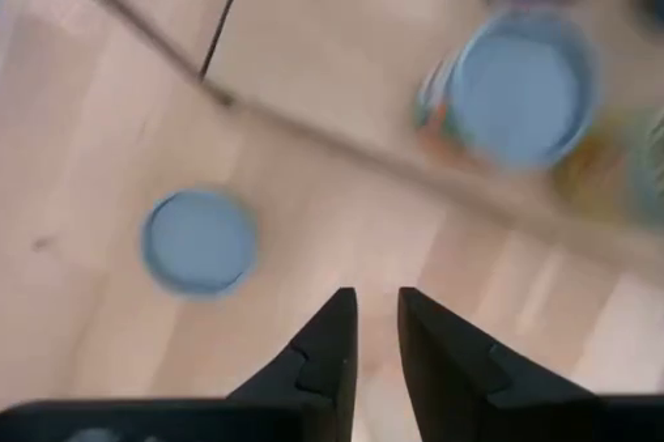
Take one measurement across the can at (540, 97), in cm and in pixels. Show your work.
True size ≈ 6.6 cm
Edge pixels: (454, 53), (590, 123)
Apparent size = √((590 - 454)² + (123 - 53)²) = 153 px
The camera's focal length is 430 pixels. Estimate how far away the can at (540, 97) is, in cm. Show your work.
Distance from the camera = focal length × true size / apparent size = 430 × 6.6 / 153 = 18.5 cm
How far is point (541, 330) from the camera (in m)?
0.31
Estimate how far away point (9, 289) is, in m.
0.26
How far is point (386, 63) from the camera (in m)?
0.22
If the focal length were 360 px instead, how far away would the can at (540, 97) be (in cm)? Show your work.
Distance from the camera = focal length × true size / apparent size = 360 × 6.6 / 153 = 15.5 cm
